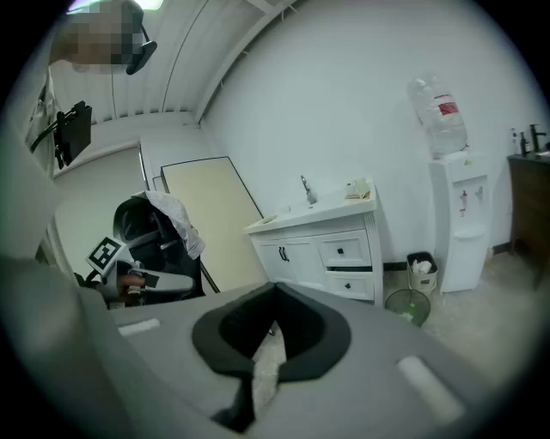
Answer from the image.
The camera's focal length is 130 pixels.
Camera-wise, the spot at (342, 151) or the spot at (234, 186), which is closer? Closer: the spot at (342, 151)
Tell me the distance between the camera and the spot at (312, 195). Roughly 1.05 m.
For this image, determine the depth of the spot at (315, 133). Maybe 0.91 m.
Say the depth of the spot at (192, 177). I'd say 1.32 m.
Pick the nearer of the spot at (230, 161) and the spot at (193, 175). The spot at (193, 175) is closest.
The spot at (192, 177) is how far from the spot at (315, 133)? ~1.36 m
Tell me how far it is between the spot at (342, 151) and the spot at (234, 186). I'd say 1.29 m.
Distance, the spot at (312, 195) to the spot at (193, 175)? 1.33 m
